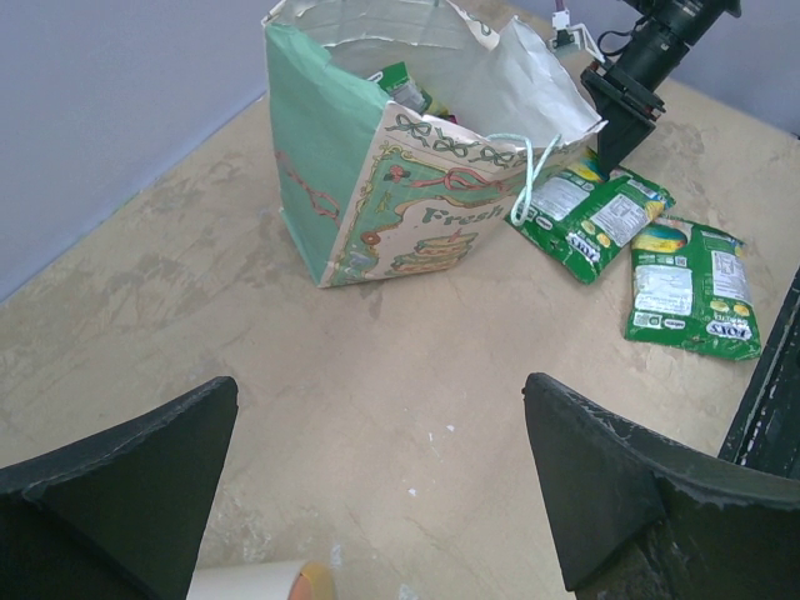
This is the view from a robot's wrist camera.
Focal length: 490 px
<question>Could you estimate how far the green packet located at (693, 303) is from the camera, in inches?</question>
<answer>Somewhere near 20.6 inches.</answer>
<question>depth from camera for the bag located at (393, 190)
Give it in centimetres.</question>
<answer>Roughly 39.6 centimetres.</answer>
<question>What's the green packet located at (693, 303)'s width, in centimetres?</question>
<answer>12.2 centimetres wide.</answer>
